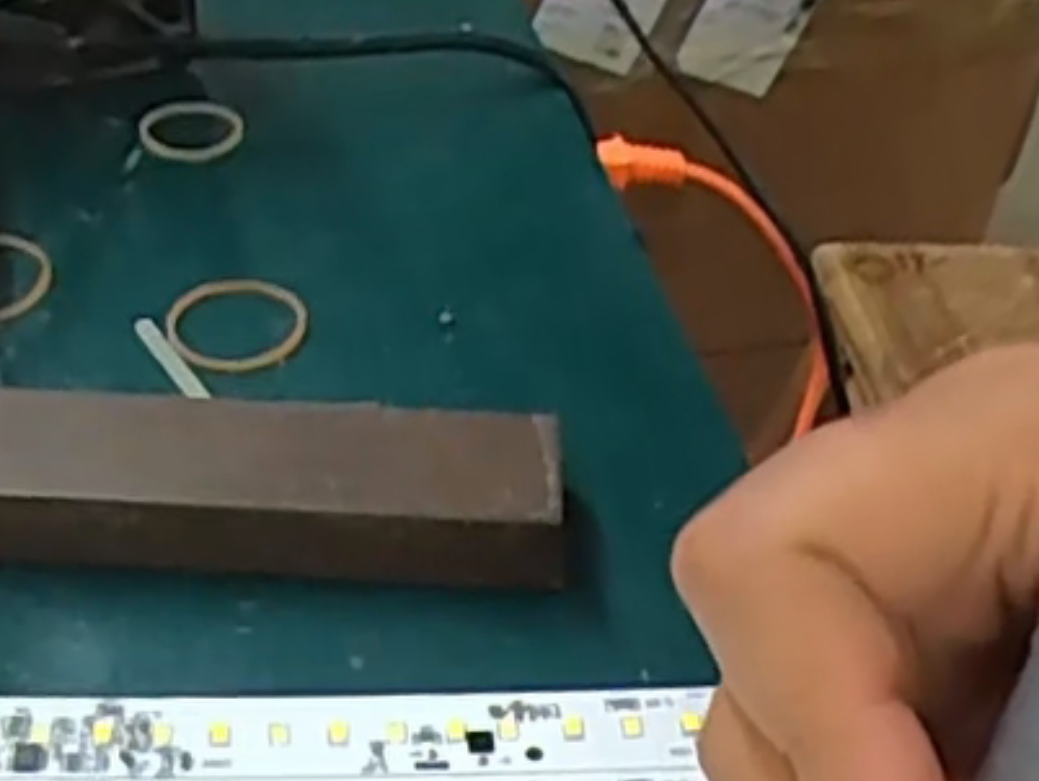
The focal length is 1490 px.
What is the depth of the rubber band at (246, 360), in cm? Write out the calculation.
Edges: (163, 327), (309, 327)
Actual size: about 3.4 cm
Size in the image = 309 - 163 = 146 px
Distance = focal length * actual size / size in the image = 1490 * 3.4 / 146 = 34.7 cm
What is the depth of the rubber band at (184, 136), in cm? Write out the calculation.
Edges: (136, 132), (245, 132)
Actual size: about 3.0 cm
Size in the image = 245 - 136 = 109 px
Distance = focal length * actual size / size in the image = 1490 * 3.0 / 109 = 41.0 cm
